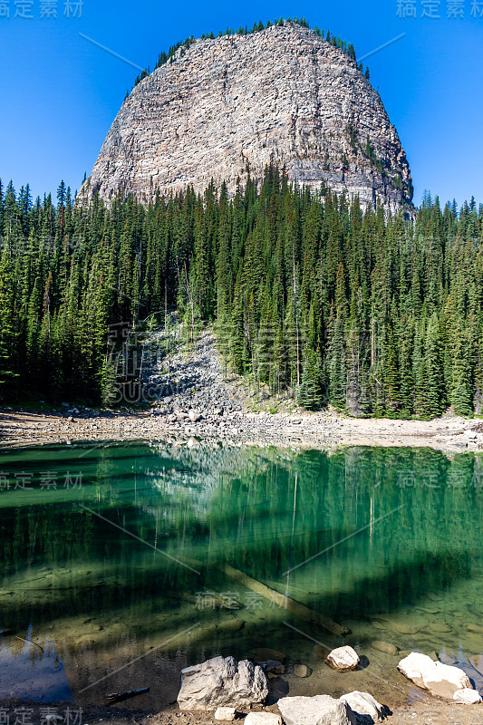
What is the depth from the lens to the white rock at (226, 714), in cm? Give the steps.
Opposite edges: (214, 714), (236, 714)
True size across the line of sight ≈ 27.9 cm
Size in the image = 236 - 214 = 22 px
Focal length ≈ 420 px
Distance from the camera = focal length · true size / size in the image = 420 · 27.9 / 22 = 532.6 cm
